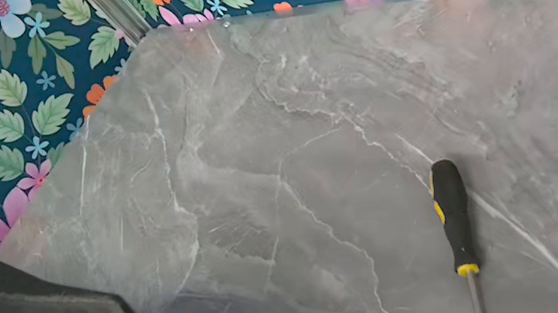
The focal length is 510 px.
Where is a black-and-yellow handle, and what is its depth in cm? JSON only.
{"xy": [446, 182], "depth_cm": 38.2}
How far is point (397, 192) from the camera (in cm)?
42.4
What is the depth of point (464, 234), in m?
0.358
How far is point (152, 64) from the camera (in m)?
0.803
